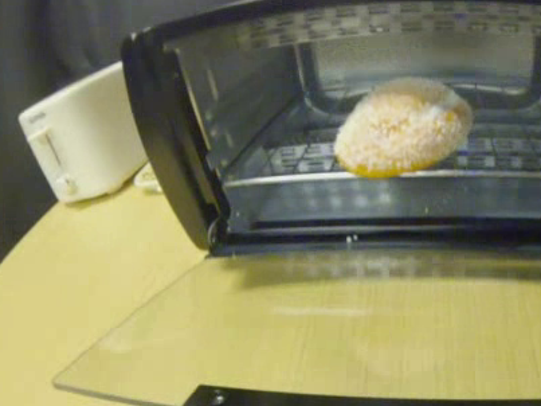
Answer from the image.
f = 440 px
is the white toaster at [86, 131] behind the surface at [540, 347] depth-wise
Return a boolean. true
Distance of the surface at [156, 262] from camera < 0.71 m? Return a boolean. true
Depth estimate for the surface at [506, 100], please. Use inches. 14.0 in
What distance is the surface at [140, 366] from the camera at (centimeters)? 26.4 cm
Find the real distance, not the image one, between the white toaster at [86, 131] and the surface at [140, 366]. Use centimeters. 33.1 cm
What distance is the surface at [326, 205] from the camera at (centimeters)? 27.8 cm
